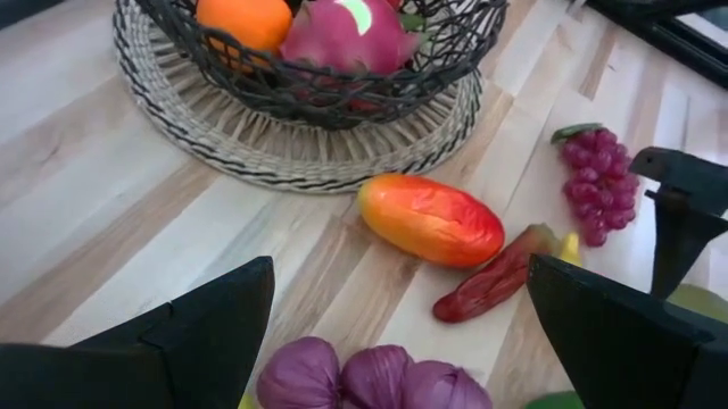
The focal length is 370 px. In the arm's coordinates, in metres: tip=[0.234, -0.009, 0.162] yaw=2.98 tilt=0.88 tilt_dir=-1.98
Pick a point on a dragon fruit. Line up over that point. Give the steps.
Dragon fruit: at (347, 35)
Where the gripper would land: (323, 341)
Error right in the image ≈ -0.005 m, after correcting for the viewing angle (in raw pixels, the point is right of the landing spot)
Error up in the image ≈ 0.200 m
Image right, in the arm's axes = (cos(yaw), sin(yaw)) = (cos(2.98), sin(2.98)) = (-0.987, 0.161)
Image up, in the arm's axes = (-sin(yaw), cos(yaw)) = (-0.161, -0.987)
Move = error right × image right + error up × image up = -0.005 × (-0.987, 0.161) + 0.200 × (-0.161, -0.987) = (-0.027, -0.198) m
New position = tip + move = (0.234, -0.009) + (-0.027, -0.198) = (0.207, -0.207) m
Distance to move = √((-0.027)² + (-0.198)²) = 0.200 m
Lined up before moving (within 0.02 m)? 0.200 ≥ 0.02, so no
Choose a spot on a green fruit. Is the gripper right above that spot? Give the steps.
Green fruit: at (691, 297)
Where the gripper would land: (323, 341)
Error right in the image ≈ 0.306 m
Error up in the image ≈ 0.045 m
Image right, in the arm's axes = (cos(yaw), sin(yaw)) = (cos(2.98), sin(2.98)) = (-0.987, 0.161)
Image up, in the arm's axes = (-sin(yaw), cos(yaw)) = (-0.161, -0.987)
Move = error right × image right + error up × image up = 0.306 × (-0.987, 0.161) + 0.045 × (-0.161, -0.987) = (-0.309, 0.005) m
New position = tip + move = (0.234, -0.009) + (-0.309, 0.005) = (-0.075, -0.004) m
Distance to move = √((-0.309)² + 0.005²) = 0.309 m
Lined up (within 0.02 m)? 0.309 ≥ 0.02, so no
